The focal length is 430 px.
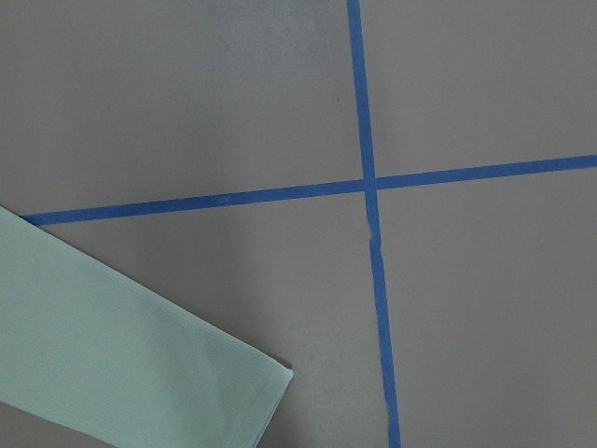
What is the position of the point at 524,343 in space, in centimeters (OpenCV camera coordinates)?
(18.9, 10.1, 36.1)

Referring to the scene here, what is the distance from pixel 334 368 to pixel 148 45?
0.308 meters

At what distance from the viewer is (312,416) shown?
36.2 cm

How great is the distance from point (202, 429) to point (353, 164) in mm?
254

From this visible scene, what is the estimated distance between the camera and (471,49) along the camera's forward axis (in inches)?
13.91

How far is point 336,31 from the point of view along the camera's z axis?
35.3 cm

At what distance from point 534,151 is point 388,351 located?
0.205 meters

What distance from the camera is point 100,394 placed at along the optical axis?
1.183 ft

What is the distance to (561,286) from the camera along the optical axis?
36.0 centimetres

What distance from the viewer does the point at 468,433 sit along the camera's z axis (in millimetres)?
363

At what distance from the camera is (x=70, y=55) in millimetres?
353

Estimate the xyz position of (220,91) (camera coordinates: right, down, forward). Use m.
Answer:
(-0.065, -0.108, 0.354)

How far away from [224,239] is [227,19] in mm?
180

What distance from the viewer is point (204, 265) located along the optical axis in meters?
0.359

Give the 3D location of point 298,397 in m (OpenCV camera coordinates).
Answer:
(-0.001, 0.146, 0.362)

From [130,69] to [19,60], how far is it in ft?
0.302

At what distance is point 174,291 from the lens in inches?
14.15

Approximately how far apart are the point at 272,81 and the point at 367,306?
20.2cm
